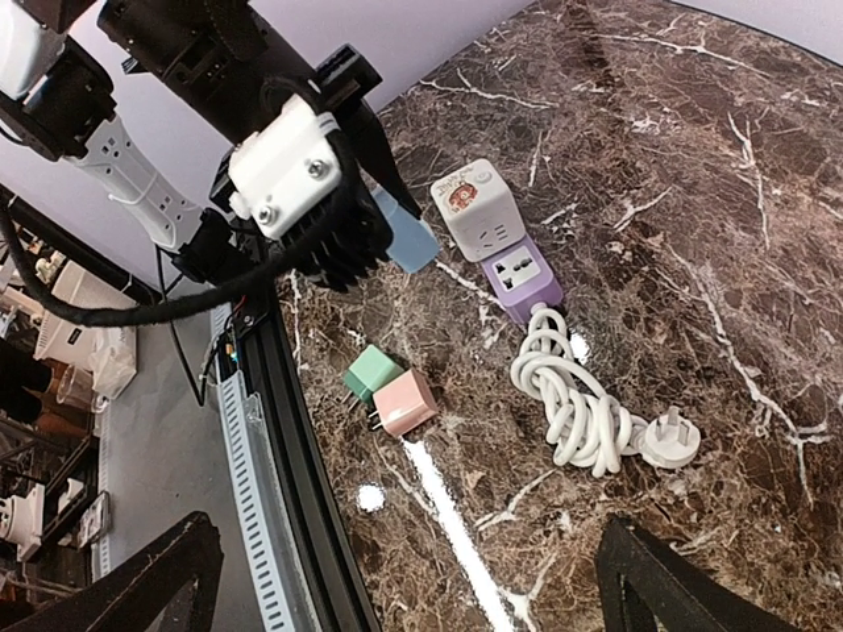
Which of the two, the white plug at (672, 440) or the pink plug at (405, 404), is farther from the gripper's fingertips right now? The pink plug.
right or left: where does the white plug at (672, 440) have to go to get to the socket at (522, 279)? Left.
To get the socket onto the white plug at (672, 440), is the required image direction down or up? Down.
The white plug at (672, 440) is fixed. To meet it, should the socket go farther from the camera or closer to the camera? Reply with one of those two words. Closer.
